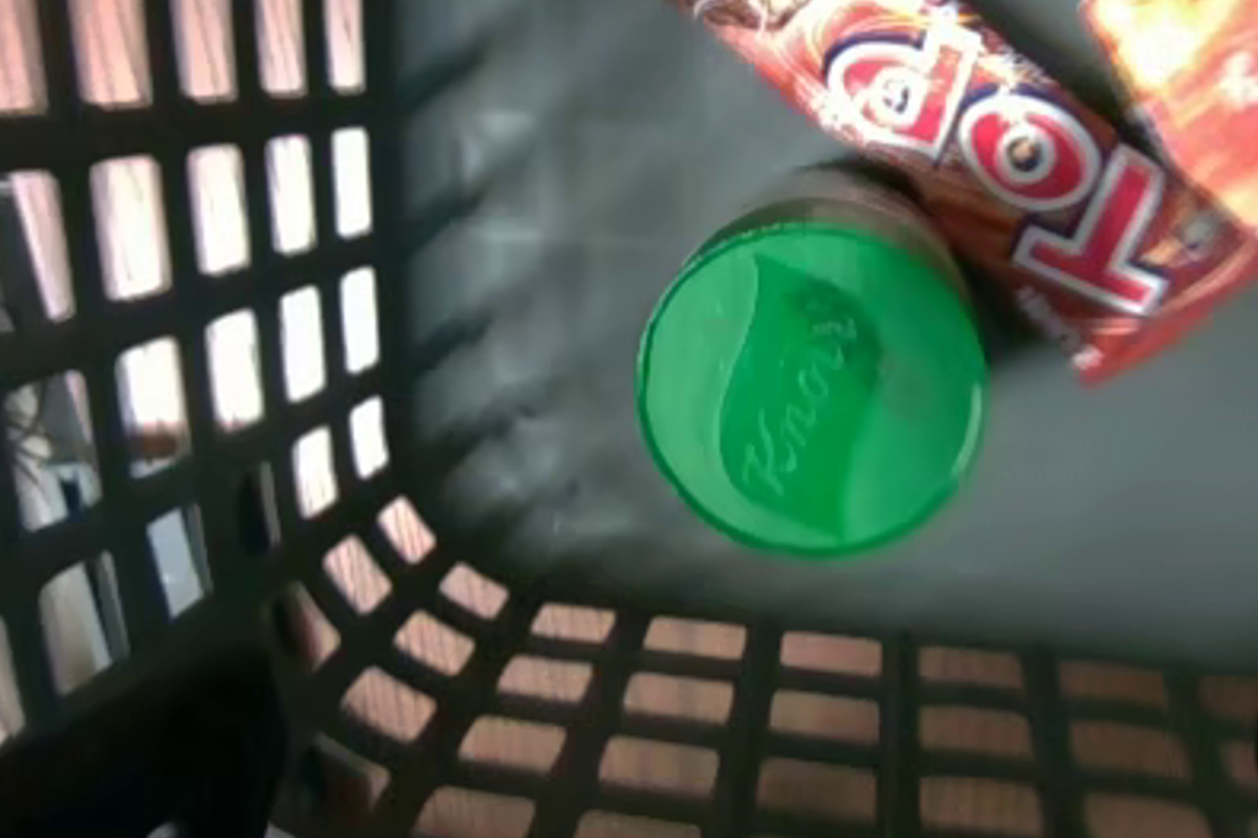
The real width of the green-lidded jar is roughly 2.2 inches.
